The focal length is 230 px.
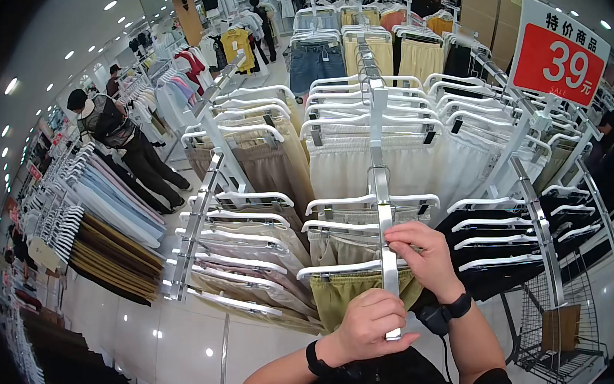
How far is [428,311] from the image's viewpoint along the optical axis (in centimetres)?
30.1

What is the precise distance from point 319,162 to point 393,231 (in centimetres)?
32.8

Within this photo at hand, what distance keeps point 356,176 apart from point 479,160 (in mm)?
385

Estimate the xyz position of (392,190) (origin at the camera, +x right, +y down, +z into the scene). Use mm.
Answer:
(266, -5, 674)

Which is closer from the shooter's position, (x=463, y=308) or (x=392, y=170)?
(x=463, y=308)

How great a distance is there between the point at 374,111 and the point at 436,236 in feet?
0.860

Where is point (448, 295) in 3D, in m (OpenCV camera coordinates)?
(0.226, 0.165, 0.286)

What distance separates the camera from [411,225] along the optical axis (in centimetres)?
34.1

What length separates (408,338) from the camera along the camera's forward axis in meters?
0.239

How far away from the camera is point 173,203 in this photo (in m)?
2.133

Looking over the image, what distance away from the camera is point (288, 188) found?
0.726 meters

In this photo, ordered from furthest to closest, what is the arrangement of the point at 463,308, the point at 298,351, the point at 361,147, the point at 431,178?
the point at 431,178 → the point at 361,147 → the point at 298,351 → the point at 463,308

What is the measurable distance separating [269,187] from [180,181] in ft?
6.219

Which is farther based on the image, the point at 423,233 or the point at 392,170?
the point at 392,170

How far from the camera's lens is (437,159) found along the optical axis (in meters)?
0.608

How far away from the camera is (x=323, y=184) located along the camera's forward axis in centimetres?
70.7

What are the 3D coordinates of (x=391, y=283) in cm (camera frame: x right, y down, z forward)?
(12.9, 14.2, 31.5)

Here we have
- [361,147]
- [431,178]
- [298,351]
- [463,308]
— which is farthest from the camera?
[431,178]

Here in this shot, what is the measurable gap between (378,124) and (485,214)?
16.50 inches

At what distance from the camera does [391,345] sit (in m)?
0.247

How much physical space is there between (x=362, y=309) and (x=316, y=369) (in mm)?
147

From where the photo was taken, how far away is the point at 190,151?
26.74 inches

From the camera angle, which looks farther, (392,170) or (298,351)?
(392,170)
